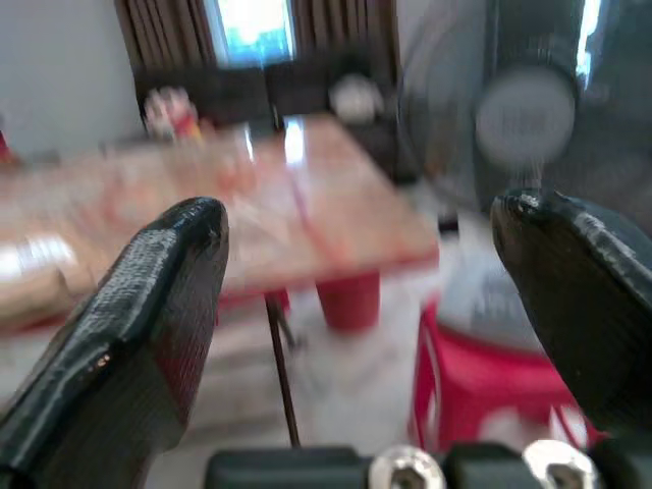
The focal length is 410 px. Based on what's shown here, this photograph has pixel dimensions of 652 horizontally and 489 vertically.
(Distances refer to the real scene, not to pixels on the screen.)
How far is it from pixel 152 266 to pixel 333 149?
0.817 m

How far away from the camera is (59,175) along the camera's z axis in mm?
980

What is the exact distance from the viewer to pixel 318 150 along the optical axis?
2.830 ft

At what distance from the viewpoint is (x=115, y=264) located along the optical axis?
66 mm

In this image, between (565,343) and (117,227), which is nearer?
(565,343)

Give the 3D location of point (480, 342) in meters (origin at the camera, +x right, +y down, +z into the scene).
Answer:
(0.274, 0.176, 0.717)

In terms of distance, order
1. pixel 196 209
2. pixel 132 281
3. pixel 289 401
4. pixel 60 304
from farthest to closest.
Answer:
pixel 289 401 → pixel 60 304 → pixel 196 209 → pixel 132 281

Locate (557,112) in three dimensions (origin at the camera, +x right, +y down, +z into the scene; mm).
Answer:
(249, -136, 434)

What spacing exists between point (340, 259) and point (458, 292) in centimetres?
42.8

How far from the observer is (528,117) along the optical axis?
0.450 meters

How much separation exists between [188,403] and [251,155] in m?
0.863

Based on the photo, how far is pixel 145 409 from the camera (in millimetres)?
61

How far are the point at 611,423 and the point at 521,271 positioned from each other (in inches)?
1.26

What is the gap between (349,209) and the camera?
21.92 inches

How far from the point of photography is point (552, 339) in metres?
0.082

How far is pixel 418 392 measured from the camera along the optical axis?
96.3cm

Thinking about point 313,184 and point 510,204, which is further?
point 313,184

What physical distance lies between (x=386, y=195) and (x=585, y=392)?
0.522 m

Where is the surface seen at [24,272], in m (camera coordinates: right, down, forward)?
(-0.342, 0.036, 0.479)

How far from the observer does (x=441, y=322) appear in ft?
2.511

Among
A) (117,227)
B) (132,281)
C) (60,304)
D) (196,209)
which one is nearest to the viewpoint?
(132,281)

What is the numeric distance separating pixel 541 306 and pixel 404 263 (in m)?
0.341

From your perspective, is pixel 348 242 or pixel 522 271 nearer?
pixel 522 271
